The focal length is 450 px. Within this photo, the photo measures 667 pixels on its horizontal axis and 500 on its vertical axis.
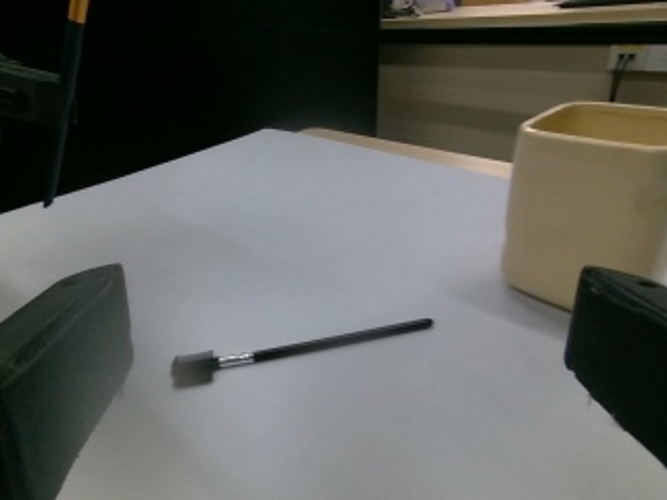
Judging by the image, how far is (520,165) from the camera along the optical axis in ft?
0.899

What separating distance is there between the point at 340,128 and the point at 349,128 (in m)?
0.042

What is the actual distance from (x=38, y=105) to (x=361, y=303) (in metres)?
0.224

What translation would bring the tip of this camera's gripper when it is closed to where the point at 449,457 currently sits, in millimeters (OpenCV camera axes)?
(51, 89, 98)

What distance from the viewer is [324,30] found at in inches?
47.71

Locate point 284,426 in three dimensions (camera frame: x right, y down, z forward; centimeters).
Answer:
(-2.5, 9.0, 23.0)

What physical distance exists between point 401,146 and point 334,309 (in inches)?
16.54

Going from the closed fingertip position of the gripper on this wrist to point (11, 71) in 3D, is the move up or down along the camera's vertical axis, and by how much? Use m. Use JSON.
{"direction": "up", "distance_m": 0.098}

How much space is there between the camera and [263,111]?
1127 millimetres

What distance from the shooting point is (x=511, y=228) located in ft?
0.965

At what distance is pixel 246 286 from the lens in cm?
34.2

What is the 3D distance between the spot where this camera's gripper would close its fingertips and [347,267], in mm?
245

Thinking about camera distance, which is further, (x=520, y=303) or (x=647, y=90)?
(x=647, y=90)

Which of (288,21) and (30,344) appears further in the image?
(288,21)

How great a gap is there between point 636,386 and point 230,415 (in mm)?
203

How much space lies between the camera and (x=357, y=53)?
1.343m

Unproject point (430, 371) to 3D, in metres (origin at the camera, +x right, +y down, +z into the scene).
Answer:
(0.054, 0.068, 0.258)

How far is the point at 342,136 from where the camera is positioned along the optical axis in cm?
73.7

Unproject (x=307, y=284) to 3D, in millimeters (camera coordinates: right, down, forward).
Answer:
(-20, 26, 339)

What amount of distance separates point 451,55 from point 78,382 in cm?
173.2

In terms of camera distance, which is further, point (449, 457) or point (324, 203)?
point (324, 203)

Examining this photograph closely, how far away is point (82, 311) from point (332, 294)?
260 mm

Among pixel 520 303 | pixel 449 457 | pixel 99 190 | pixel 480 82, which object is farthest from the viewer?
pixel 480 82

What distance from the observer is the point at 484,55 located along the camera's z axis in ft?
4.974

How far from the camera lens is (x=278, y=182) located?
1.712 feet

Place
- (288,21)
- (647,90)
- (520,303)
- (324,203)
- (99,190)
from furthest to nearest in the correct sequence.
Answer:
(647,90) > (288,21) > (99,190) > (324,203) > (520,303)

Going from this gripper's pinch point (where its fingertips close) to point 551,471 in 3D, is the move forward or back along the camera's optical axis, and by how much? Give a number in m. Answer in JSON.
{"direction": "forward", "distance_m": 0.090}
